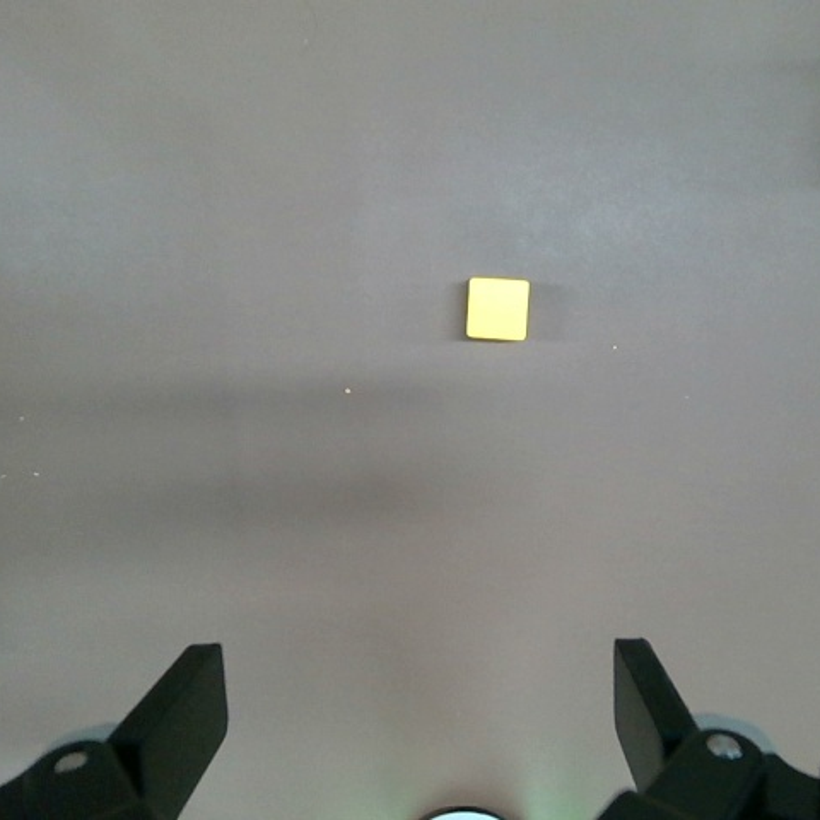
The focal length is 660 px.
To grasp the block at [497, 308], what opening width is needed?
2.1 in
